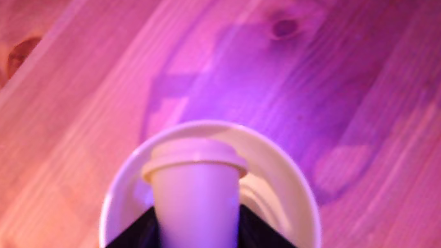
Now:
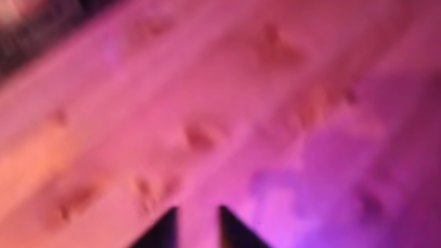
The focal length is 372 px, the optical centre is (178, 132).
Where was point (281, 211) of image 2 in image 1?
[175, 58]
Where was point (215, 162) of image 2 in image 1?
[79, 4]
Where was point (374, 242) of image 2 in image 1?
[290, 78]
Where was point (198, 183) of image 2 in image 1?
[60, 38]
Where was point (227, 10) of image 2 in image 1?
out of view
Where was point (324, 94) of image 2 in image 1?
out of view
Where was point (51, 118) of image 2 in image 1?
out of view
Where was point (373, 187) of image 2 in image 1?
[289, 7]
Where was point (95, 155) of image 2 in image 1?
out of view
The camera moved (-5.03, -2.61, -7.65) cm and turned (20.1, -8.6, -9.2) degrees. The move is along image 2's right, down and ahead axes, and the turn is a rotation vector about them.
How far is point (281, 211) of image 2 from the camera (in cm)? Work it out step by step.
Match in image 1: (175, 58)
Lens distortion: small
Corrected for the turn = (175, 58) rotated by (-20.1, 8.6, 9.2) degrees = (233, 195)
Shift in x = 233 - 281 = -48 px
Pixels from centre = 233 - 178 = 55 px
Depth = (focal length * move right - pixels from centre * move ahead) / shift = (372 * (-5.03) - 55 * (-7.65)) / (-48) = (-1871.16 - (-420.75)) / (-48) = -1450.41 / (-48) = 30.2 cm
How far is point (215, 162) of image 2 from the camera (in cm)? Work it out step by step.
Match in image 1: (79, 4)
Lens distortion: small
Corrected for the turn = (79, 4) rotated by (-20.1, 8.6, 9.2) degrees = (151, 132)
Shift in x = 151 - 215 = -64 px
Pixels from centre = 151 - 178 = -27 px
Depth = (focal length * move right - pixels from centre * move ahead) / shift = (372 * (-5.03) - (-27) * (-7.65)) / (-64) = (-1871.16 - 206.55) / (-64) = -2077.71 / (-64) = 32.5 cm
